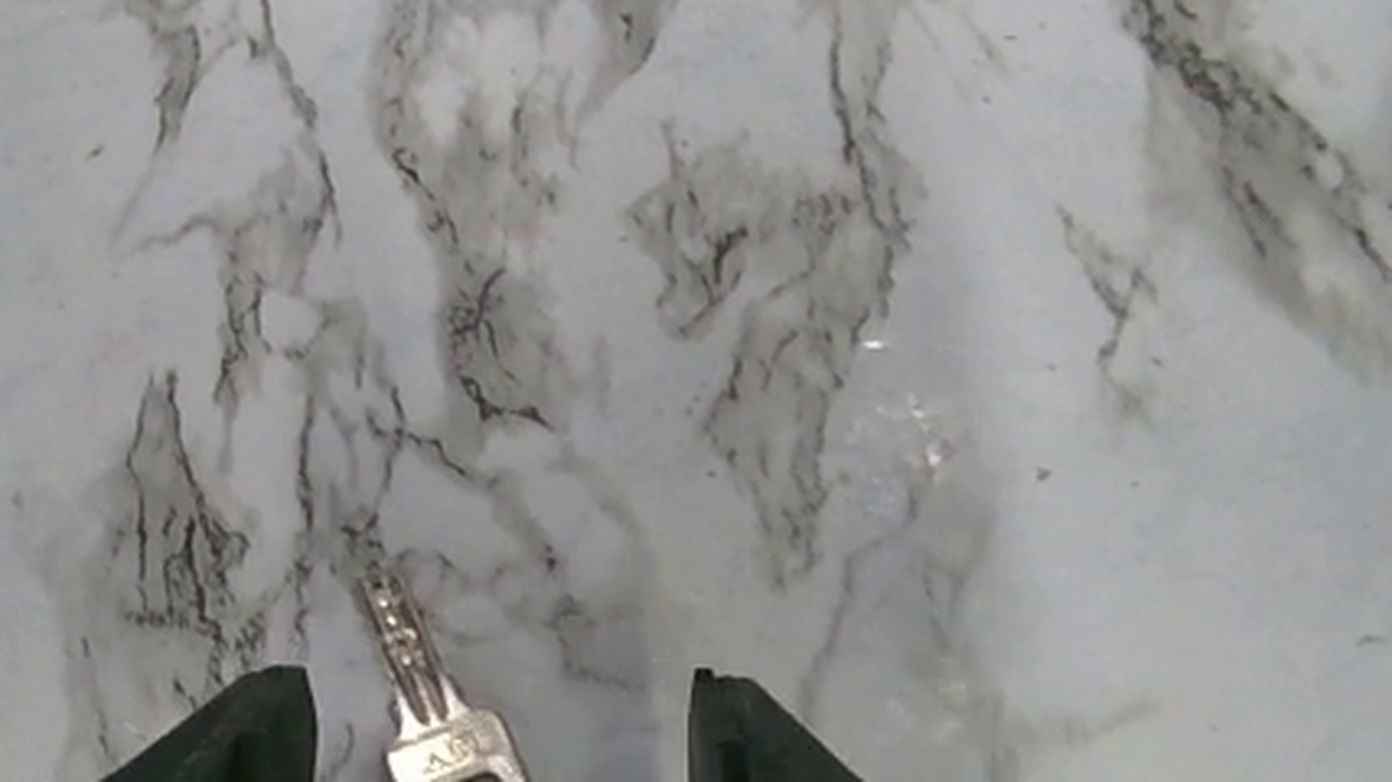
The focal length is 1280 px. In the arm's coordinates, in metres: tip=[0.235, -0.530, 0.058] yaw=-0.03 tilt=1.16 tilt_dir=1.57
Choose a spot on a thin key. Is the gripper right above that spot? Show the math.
Thin key: at (451, 751)
Spot straight below the gripper: (527, 747)
Gap right in the picture ≈ -0.011 m
Gap up in the picture ≈ 0.000 m
Picture right, in the arm's axes = (cos(yaw), sin(yaw)) = (cos(-0.03), sin(-0.03)) = (1.000, -0.030)
Picture up, in the arm's axes = (-sin(yaw), cos(yaw)) = (0.030, 1.000)
Move = gap right · picture right + gap up · picture up = -0.011 · (1.000, -0.030) + 0.000 · (0.030, 1.000) = (-0.011, 0.000) m
Target = tip + move = (0.235, -0.530) + (-0.011, 0.000) = (0.224, -0.530) m
Length of the move = √((-0.011)² + 0.000²) = 0.011 m
Lined up (within 0.02 m)? 0.011 < 0.02, so yes
